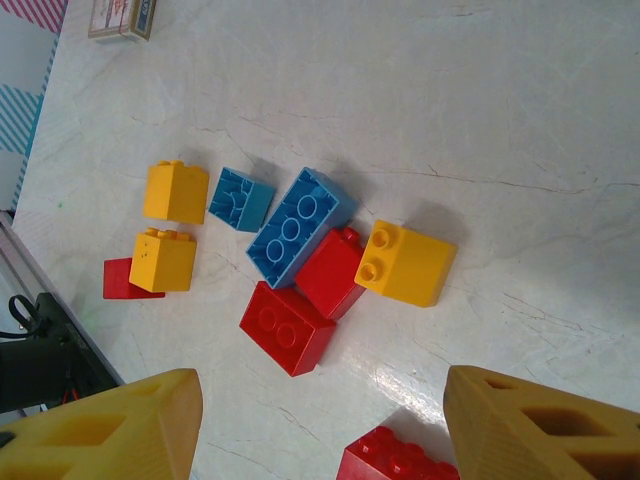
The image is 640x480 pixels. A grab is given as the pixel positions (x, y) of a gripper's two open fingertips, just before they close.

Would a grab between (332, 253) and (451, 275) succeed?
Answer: No

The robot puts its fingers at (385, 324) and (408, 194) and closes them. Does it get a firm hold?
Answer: Yes

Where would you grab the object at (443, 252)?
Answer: [[390, 313], [434, 212]]

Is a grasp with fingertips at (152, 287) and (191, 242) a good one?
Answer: No

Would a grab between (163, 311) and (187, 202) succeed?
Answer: No

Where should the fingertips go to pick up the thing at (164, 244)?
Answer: [[152, 223], [202, 297]]

